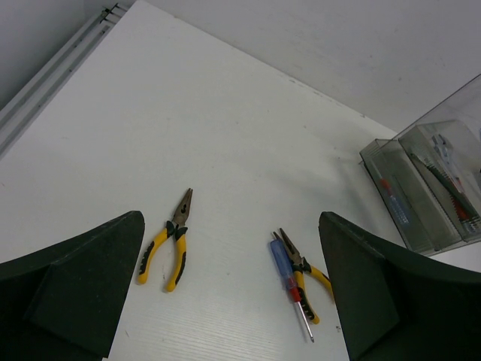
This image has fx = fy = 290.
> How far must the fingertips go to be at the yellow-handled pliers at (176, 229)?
30.8 centimeters.
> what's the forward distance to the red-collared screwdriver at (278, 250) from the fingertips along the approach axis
14.2 centimeters.
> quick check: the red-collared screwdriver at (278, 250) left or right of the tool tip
Right.
